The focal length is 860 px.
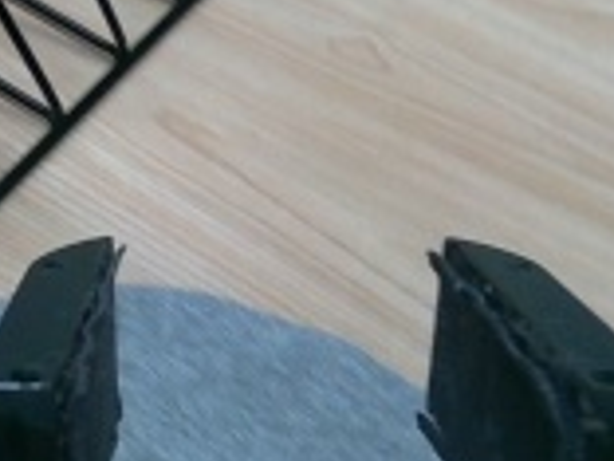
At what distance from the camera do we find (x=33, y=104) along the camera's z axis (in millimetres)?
247

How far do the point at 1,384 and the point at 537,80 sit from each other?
0.244m

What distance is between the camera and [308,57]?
276mm

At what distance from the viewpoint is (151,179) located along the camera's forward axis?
0.805 feet

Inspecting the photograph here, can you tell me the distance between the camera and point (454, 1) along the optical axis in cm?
29.7

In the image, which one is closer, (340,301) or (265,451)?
(265,451)

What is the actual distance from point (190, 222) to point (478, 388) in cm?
15.9

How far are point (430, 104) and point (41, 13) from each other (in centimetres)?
12.6

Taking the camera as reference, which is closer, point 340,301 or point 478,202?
point 340,301

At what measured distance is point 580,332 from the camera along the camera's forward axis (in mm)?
84

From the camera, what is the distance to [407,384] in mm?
220

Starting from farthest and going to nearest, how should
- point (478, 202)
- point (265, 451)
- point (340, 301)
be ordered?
1. point (478, 202)
2. point (340, 301)
3. point (265, 451)

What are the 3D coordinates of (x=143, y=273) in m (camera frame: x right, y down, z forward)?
(-0.045, 0.012, 0.230)

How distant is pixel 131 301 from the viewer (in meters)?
0.217

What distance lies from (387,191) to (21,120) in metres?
0.110

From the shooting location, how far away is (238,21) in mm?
279

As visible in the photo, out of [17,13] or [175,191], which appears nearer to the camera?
[175,191]

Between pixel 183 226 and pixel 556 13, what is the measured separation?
15.0cm

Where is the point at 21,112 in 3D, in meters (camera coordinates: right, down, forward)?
(-0.086, -0.035, 0.250)

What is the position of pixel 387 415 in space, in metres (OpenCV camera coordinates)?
(0.019, 0.046, 0.215)

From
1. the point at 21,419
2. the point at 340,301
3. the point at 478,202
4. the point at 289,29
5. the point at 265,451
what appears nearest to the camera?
the point at 21,419

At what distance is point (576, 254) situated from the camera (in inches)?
9.97
